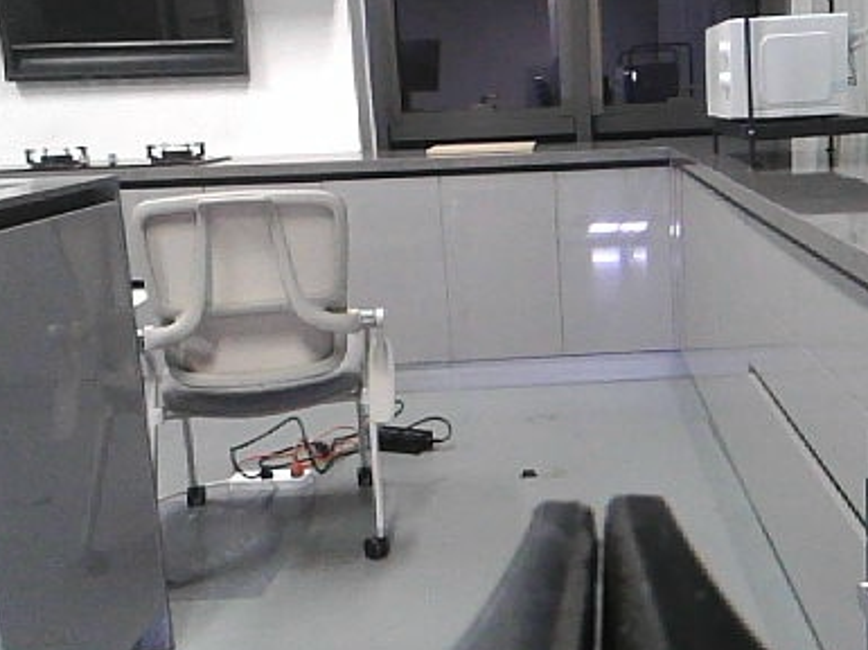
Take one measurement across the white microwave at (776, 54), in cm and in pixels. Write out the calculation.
Actual size ≈ 23.1 cm
Opposite edges: (775, 17), (780, 116)
Size in pixels = √((780 - 775)² + (116 - 17)²) = 99 px
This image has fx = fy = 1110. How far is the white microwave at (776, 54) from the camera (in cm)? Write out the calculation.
Depth = focal length · actual size / size in pixels = 1110 · 23.1 / 99 = 259.0 cm
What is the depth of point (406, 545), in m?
2.62
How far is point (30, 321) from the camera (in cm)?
165.4
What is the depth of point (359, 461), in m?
3.20
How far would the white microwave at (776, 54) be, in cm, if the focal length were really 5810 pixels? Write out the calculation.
Depth = focal length · actual size / size in pixels = 5810 · 23.1 / 99 = 1355.7 cm
